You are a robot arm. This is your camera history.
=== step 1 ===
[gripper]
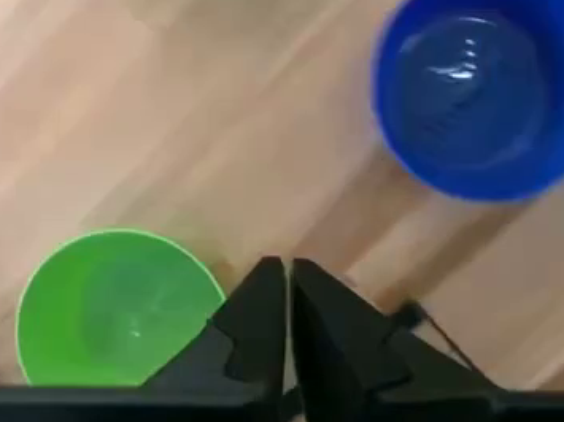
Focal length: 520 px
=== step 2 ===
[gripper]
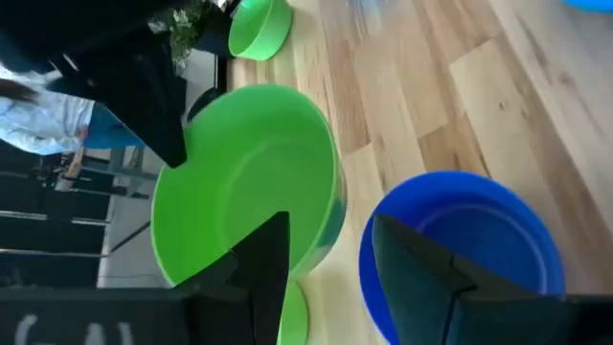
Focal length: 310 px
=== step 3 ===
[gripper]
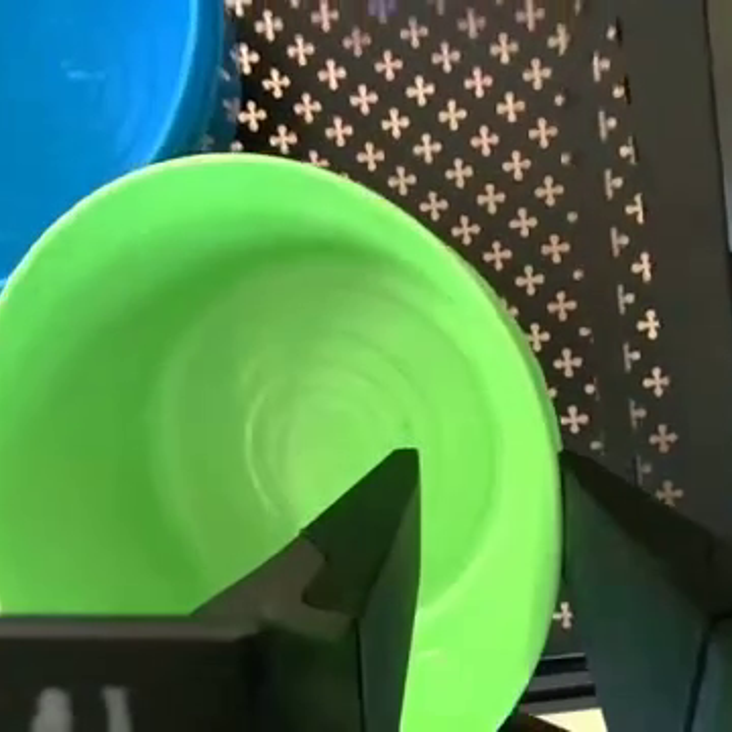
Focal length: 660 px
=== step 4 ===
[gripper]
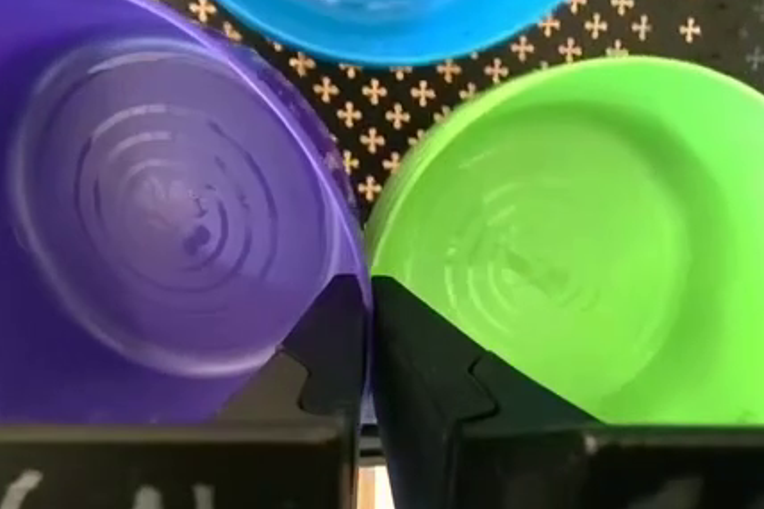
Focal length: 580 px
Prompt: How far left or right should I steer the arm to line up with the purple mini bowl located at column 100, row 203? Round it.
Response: Best guess: 6 centimetres left.

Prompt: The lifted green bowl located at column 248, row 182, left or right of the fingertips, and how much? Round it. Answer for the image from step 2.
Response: Close to 5 centimetres left.

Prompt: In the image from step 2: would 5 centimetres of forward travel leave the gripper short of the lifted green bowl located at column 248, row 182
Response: Yes.

